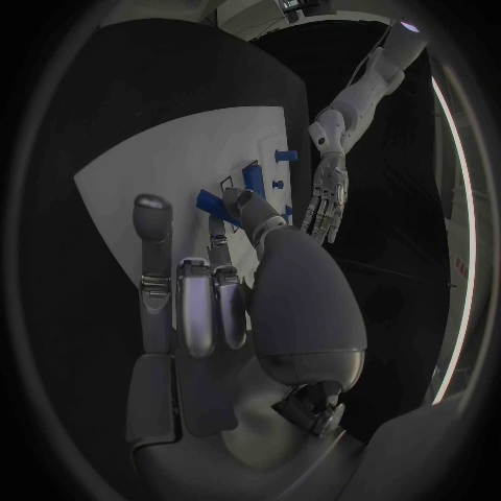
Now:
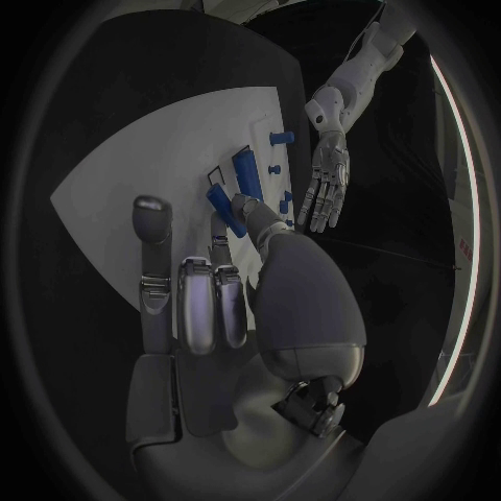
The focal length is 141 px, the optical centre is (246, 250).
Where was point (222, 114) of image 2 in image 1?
[234, 129]
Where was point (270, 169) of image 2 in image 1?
[274, 184]
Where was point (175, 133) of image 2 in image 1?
[194, 141]
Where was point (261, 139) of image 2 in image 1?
[267, 155]
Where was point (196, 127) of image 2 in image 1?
[212, 139]
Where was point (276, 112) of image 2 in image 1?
[281, 131]
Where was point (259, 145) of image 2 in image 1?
[265, 161]
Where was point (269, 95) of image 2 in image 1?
[276, 114]
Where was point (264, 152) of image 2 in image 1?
[269, 168]
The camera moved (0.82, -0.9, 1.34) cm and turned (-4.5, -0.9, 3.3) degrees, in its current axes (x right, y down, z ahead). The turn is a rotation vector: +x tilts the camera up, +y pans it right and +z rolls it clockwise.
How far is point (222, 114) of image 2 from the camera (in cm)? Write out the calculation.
Same point in image 1: (234, 129)
Lens distortion: too large to triangulate
Depth by eye ≈ 14.3 cm
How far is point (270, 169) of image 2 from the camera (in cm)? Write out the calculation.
Same point in image 1: (274, 184)
Lens distortion: too large to triangulate
Depth by eye ≈ 23.6 cm
